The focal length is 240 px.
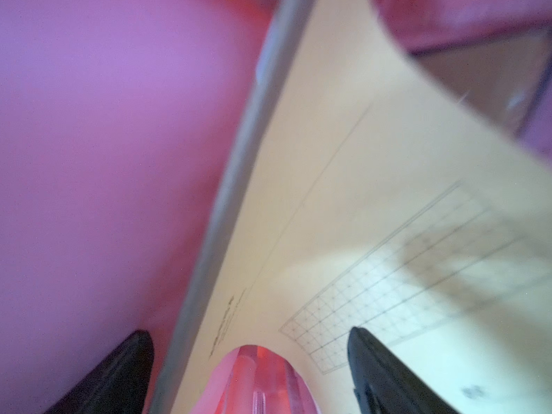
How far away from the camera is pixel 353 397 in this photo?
13.2 centimetres

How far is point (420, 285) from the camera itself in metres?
0.12

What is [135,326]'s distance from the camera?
0.329 feet

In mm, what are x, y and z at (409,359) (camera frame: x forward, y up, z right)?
(123, -70, 64)

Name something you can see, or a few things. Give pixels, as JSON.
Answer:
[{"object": "tan book", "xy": [374, 215]}]

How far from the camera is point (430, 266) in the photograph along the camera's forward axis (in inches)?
4.79

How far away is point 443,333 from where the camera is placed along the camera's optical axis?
0.12 meters

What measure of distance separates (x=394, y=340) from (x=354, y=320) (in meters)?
0.02

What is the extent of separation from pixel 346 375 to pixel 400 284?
0.06 metres

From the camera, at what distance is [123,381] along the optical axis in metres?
0.07

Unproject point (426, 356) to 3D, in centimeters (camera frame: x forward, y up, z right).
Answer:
(12.0, -6.6, 7.0)

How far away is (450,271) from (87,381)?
146 millimetres

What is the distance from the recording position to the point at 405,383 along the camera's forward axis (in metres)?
0.07

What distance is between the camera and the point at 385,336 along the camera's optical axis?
12.9 cm
